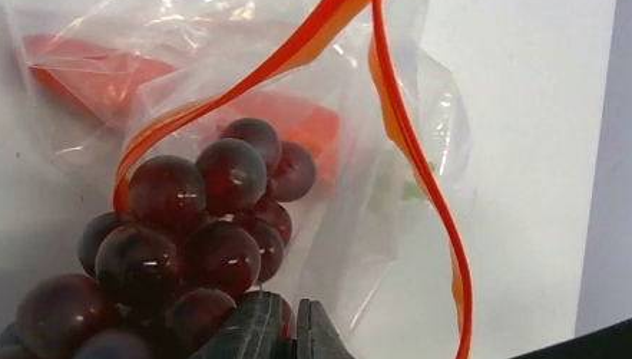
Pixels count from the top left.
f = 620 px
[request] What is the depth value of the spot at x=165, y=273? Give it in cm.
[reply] 14.4 cm
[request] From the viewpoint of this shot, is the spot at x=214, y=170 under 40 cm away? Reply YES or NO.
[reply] YES
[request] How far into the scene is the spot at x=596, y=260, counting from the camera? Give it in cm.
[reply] 69.4 cm
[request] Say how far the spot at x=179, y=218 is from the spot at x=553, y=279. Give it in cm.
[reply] 53.8 cm
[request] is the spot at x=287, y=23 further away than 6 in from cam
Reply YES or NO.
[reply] YES
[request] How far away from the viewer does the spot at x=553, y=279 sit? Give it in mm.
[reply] 612 mm
